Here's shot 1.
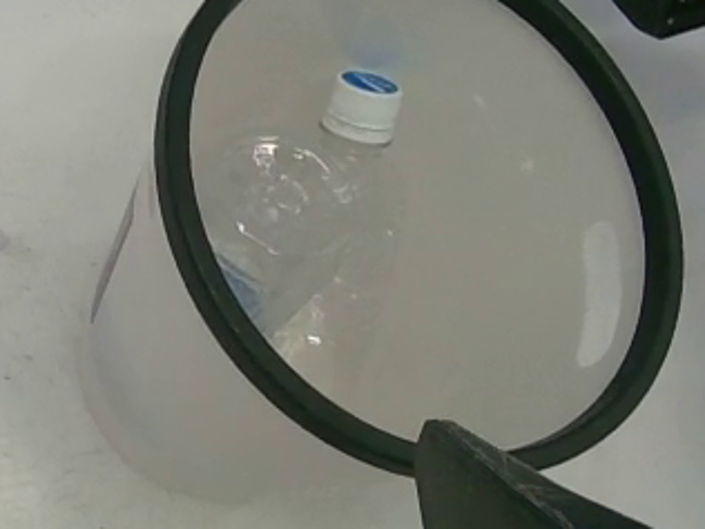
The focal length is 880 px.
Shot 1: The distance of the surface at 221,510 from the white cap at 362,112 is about 234mm.
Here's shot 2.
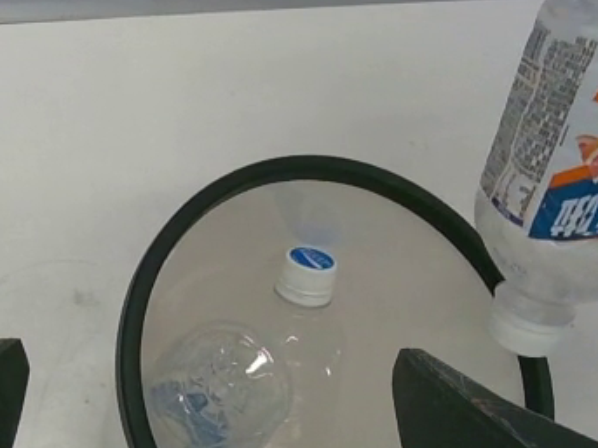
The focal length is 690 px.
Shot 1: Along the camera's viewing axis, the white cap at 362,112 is 376mm out.
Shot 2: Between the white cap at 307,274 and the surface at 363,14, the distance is 476mm.
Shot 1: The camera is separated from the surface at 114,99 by 534mm.
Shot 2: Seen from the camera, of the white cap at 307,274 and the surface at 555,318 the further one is the white cap at 307,274.
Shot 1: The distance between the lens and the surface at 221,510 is 475mm.
